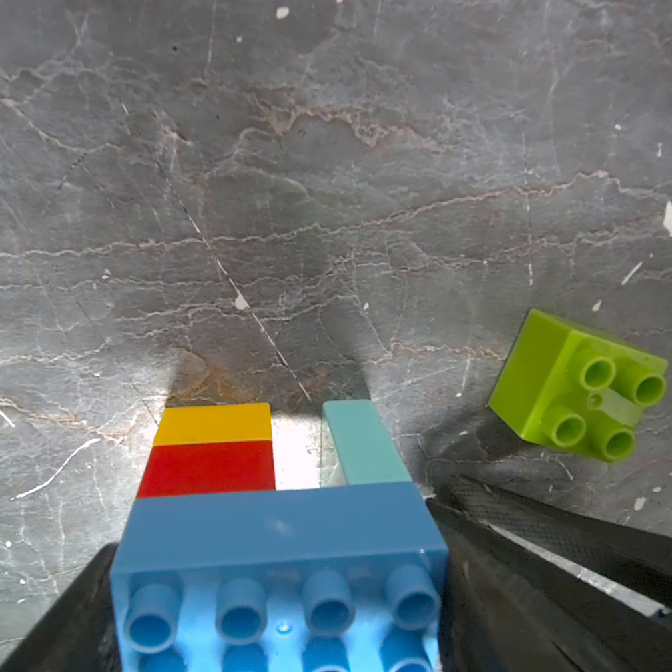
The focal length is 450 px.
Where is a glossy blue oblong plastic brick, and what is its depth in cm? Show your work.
Pixel: (211, 546)
Edge pixels: (115, 611), (442, 590)
Size in the image = sqrt((442 - 115)^2 + (611 - 590)^2) = 328 px
True size ≈ 5.7 cm
Distance from the camera = focal length * true size / size in the image = 450 * 5.7 / 328 = 7.8 cm
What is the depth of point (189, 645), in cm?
7.9
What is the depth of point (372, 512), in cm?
8.9
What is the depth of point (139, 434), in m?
0.13
